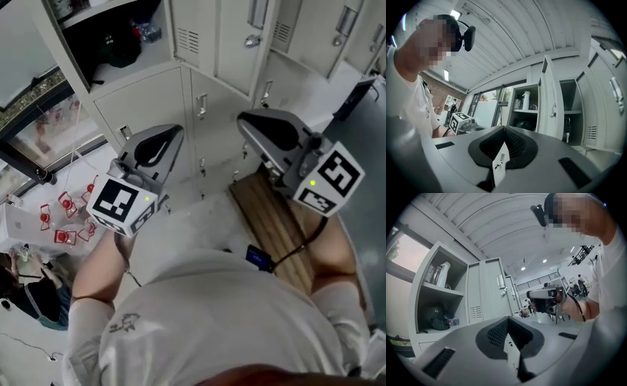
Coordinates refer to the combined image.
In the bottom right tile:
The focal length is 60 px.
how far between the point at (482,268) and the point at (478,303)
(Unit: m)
Looks like 0.227 m.
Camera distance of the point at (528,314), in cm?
Maybe 443.8 cm.
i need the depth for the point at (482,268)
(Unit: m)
Close to 0.359 m.
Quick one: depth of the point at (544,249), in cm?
That's 142.5 cm.
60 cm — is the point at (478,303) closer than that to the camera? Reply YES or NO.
YES
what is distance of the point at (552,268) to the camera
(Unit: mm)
The depth is 5883 mm.
